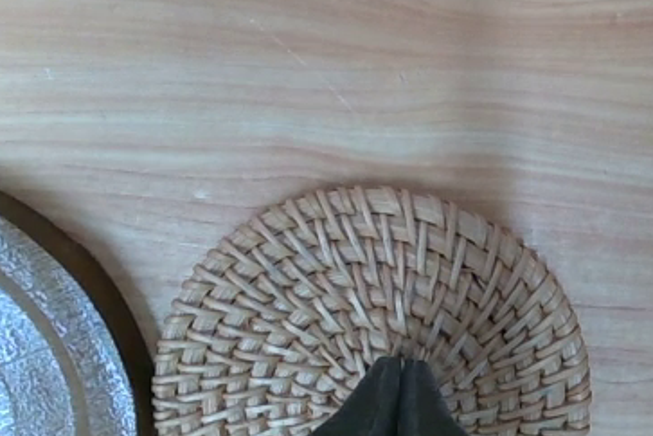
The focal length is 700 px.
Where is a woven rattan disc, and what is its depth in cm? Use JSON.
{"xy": [342, 280], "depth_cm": 15.0}
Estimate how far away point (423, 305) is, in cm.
15.0
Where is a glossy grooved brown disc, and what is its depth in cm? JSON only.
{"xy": [8, 363], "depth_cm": 15.3}
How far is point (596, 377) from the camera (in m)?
0.16
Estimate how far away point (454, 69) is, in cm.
14.4
